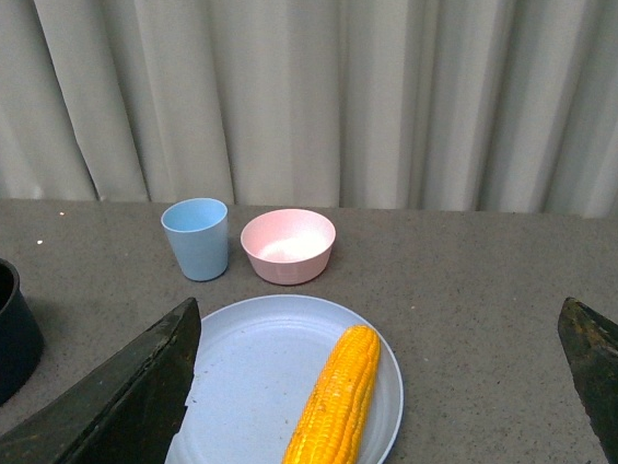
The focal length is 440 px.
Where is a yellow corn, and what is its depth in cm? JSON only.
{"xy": [326, 440], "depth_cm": 31.4}
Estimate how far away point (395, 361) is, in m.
0.400
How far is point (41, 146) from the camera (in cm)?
67.6
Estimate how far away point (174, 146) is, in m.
0.654
